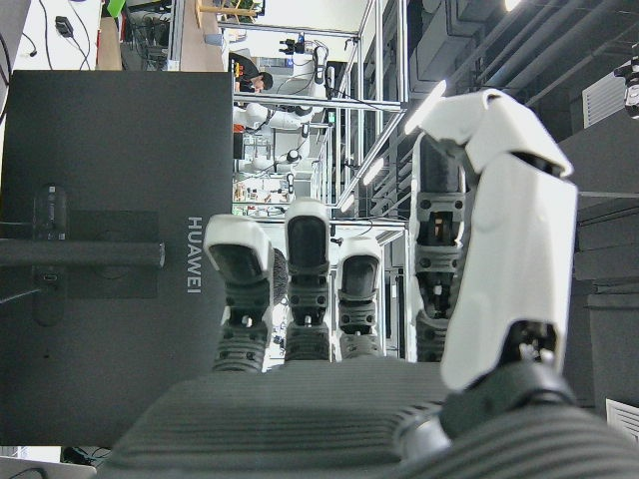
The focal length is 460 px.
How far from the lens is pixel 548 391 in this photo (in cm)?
7.9

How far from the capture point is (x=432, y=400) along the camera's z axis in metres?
0.10

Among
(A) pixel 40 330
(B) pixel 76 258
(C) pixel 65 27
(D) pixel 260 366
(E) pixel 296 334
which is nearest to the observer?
(D) pixel 260 366

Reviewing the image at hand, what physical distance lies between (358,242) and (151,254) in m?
0.43

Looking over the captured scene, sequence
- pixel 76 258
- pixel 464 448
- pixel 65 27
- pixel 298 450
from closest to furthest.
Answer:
pixel 464 448, pixel 298 450, pixel 76 258, pixel 65 27

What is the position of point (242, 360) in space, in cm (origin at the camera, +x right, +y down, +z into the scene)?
(-2.9, 4.3, 16.9)

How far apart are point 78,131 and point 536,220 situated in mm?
686

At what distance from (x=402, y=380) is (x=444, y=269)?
5.8cm

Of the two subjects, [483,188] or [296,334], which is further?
[296,334]

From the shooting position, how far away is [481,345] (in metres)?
0.09

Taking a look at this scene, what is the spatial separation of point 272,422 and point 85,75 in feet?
2.32

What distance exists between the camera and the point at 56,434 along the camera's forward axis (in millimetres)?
611

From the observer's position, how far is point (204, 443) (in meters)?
0.09

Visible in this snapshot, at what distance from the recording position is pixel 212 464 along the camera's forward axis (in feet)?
0.32

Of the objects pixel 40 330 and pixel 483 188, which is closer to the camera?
pixel 483 188

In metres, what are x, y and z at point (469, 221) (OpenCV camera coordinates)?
(0.034, -0.005, 0.107)

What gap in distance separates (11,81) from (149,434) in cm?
73.3

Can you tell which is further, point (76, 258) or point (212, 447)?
point (76, 258)

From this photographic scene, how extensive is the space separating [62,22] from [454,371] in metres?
1.18

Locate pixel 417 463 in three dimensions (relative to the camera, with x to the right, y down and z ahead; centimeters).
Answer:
(1.9, 4.3, 9.0)

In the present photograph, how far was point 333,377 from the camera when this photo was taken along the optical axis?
0.12 meters

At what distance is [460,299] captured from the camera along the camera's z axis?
9.8 centimetres

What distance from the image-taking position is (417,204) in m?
0.16
